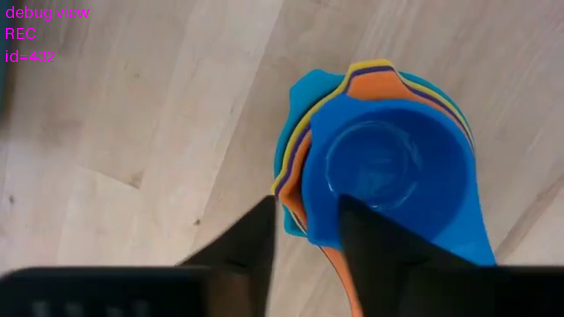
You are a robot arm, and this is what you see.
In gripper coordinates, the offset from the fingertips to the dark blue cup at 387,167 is 0.035 meters right, 0.010 meters up and 0.020 meters forward.
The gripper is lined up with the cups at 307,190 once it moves 0.001 meters left and 0.008 meters up.
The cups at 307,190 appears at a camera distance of 0.107 meters.
